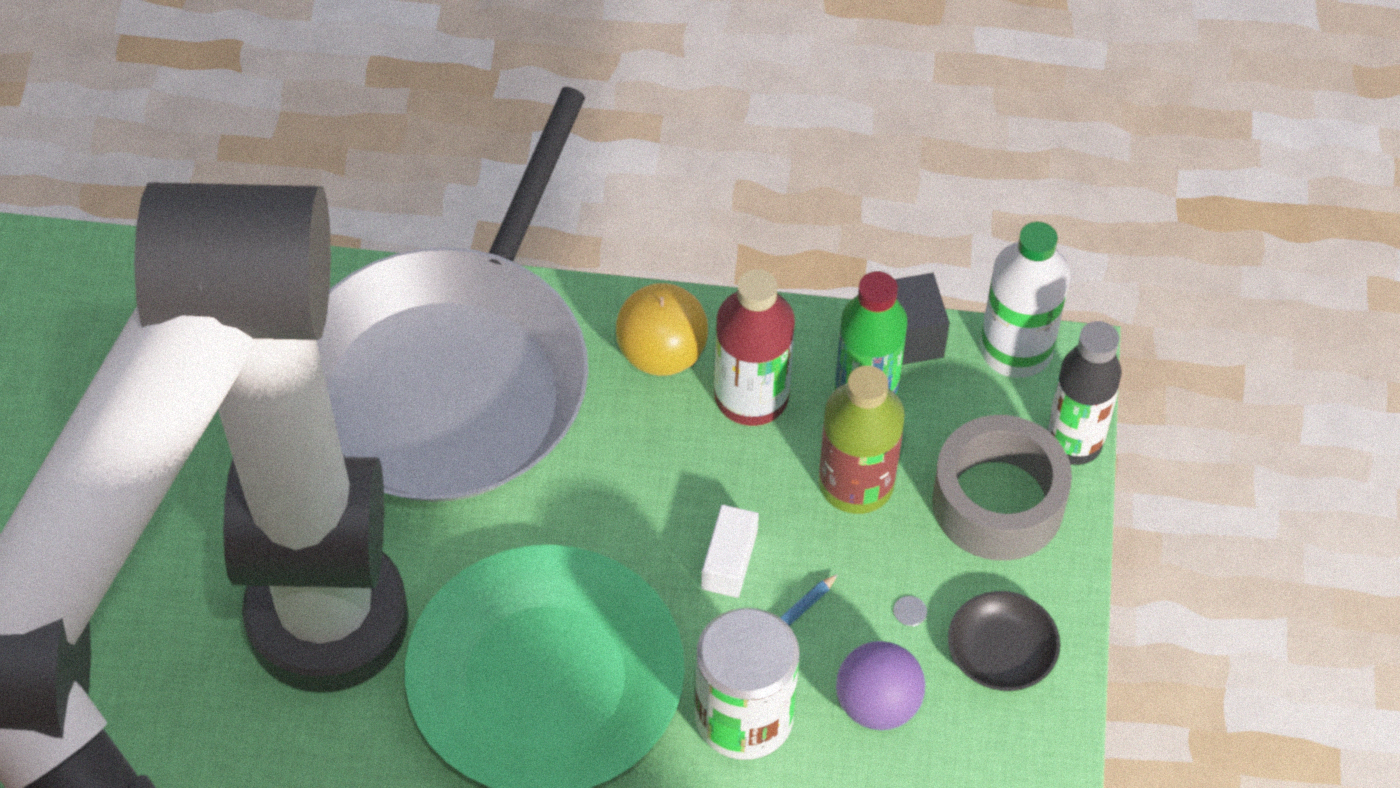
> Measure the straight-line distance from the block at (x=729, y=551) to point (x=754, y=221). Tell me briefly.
It's about 1.2 m.
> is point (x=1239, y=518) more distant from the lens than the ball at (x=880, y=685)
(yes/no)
Yes
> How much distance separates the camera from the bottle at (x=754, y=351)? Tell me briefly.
Depth: 2.1 m.
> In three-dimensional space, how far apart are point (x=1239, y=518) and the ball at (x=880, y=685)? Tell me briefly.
1.2 m
